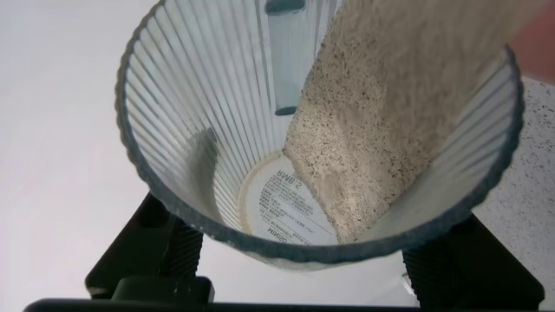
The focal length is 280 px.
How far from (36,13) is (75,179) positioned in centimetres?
24.2

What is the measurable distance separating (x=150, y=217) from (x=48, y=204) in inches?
20.15

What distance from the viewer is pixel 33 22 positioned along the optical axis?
34.4 centimetres

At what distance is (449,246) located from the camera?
7.3cm

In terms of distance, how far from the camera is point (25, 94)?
380 millimetres

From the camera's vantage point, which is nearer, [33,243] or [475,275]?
[475,275]

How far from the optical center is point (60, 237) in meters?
0.497

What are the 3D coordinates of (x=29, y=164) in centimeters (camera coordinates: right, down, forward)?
(-37.2, 1.4, 42.6)

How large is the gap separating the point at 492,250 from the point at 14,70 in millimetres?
512

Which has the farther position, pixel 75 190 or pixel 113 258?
pixel 75 190

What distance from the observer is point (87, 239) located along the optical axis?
50.8 cm

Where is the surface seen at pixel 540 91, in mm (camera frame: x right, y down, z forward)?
(172, -41, 178)

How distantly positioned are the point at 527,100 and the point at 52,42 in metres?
0.496

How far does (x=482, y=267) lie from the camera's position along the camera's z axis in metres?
0.068

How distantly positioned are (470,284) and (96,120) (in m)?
0.468

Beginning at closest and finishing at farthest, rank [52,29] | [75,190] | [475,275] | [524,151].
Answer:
1. [475,275]
2. [524,151]
3. [52,29]
4. [75,190]

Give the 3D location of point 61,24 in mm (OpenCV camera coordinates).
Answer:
(-263, -163, 346)

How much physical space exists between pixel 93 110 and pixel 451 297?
461 mm

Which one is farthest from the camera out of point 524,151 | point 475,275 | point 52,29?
point 52,29

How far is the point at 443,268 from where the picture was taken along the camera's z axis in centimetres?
7.5

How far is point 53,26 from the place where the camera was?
0.346m

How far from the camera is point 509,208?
11.78 inches

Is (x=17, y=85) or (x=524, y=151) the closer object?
(x=524, y=151)
